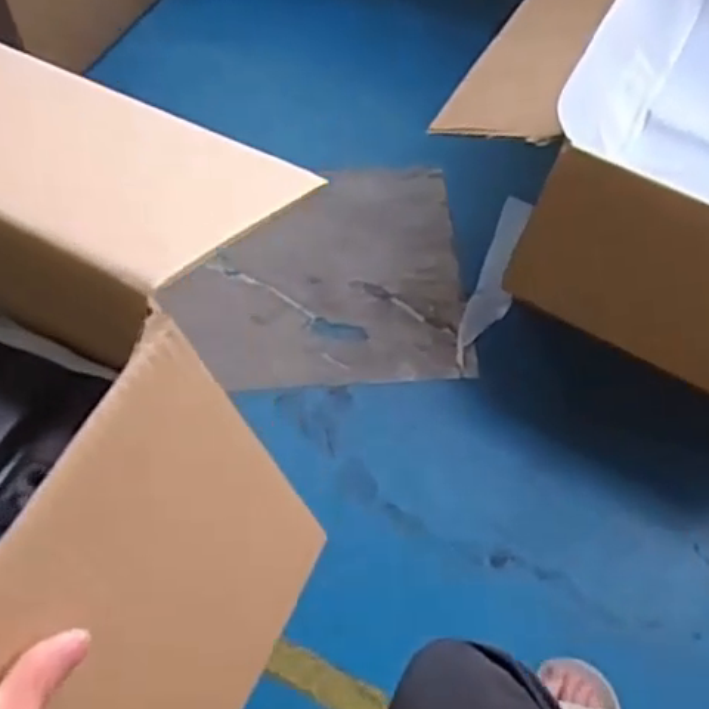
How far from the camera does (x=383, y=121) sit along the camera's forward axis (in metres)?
1.612

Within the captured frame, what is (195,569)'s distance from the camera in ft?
1.469

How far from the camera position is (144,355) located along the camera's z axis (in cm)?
39.4

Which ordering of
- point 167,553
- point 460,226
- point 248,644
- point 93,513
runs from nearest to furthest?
point 93,513 → point 167,553 → point 248,644 → point 460,226

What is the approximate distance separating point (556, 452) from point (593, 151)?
1.322 feet

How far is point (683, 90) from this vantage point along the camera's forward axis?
3.742ft

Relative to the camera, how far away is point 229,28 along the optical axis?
5.200ft

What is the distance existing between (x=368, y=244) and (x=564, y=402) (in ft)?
1.291

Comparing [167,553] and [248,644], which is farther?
[248,644]

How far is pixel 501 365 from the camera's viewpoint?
4.024 ft

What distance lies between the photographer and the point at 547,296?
1113 millimetres

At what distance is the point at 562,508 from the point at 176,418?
0.840 meters

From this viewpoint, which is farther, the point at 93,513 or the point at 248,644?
the point at 248,644

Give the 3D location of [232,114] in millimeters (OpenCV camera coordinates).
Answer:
(-222, -440, 1566)

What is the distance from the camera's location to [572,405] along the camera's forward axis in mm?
1190

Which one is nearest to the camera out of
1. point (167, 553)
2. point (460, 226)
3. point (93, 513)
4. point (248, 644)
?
point (93, 513)

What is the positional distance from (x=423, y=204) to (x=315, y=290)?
24.9 centimetres

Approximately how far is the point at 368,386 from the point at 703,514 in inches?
18.99

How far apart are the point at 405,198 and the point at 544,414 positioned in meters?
0.422

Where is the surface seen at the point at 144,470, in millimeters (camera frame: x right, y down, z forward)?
(-98, 54, 405)

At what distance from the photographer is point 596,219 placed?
104.8 cm

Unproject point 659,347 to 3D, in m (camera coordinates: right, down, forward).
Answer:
(0.383, -0.009, 1.080)

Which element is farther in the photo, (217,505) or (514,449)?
(514,449)
